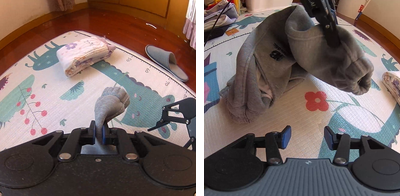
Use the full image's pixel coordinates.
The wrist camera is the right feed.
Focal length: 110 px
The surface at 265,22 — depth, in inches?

5.9 inches

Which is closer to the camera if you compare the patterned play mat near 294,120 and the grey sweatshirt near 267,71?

the grey sweatshirt

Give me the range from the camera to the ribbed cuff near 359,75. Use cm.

12.7 centimetres

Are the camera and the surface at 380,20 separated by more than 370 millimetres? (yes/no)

yes

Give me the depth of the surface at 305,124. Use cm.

21.4 centimetres

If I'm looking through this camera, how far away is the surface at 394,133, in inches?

8.9 inches

